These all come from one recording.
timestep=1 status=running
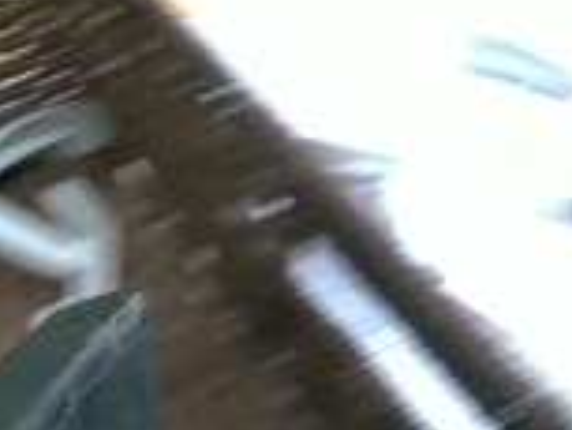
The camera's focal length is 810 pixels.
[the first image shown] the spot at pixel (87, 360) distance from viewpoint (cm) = 8.0
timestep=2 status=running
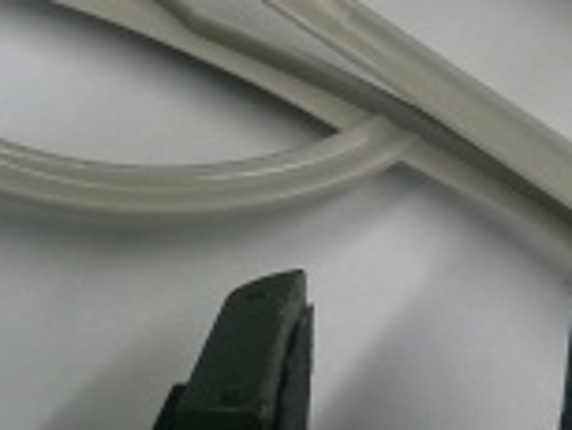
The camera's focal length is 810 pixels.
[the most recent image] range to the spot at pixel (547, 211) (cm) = 14.3
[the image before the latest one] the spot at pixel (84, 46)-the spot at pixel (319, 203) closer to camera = spot at pixel (319, 203)
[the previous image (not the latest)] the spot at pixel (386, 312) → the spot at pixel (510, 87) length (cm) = 24.3
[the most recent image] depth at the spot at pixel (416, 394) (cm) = 13.3
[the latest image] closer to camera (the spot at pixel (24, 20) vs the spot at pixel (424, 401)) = spot at pixel (424, 401)
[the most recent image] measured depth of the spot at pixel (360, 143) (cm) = 14.5
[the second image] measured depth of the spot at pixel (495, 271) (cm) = 14.6
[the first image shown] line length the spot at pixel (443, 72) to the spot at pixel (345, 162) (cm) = 8.3
